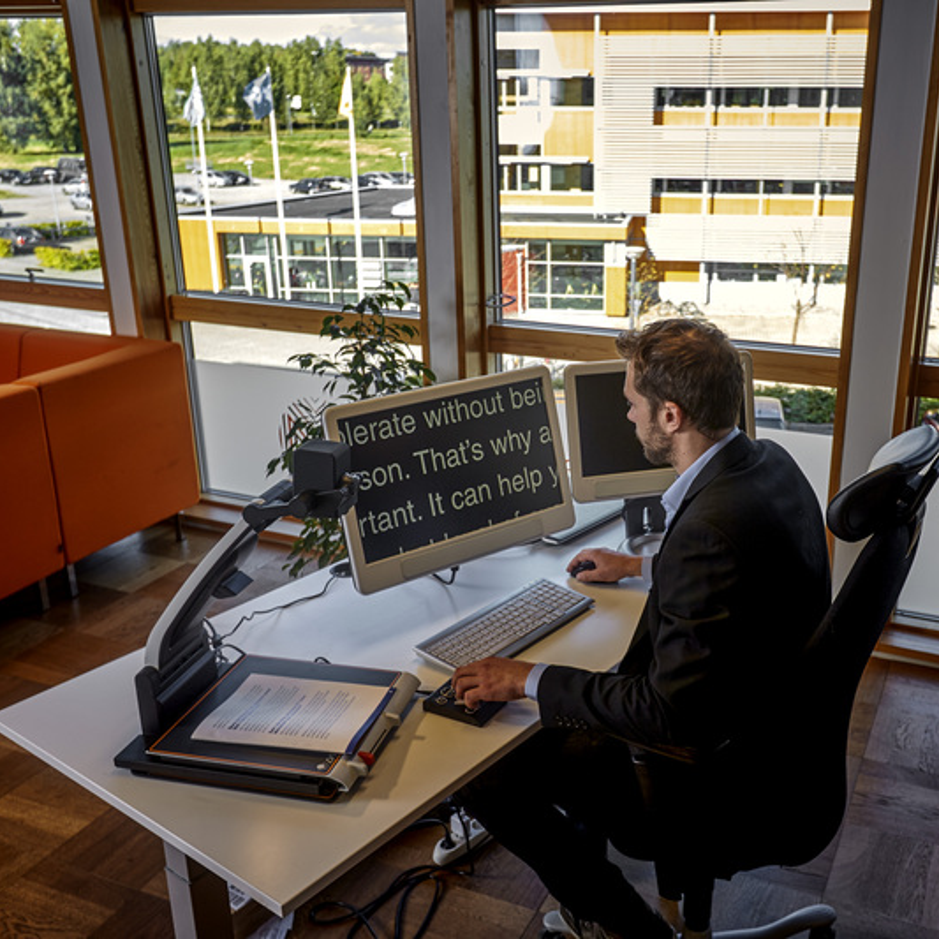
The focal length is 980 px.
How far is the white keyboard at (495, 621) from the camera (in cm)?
206.8
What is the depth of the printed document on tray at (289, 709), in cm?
169.7
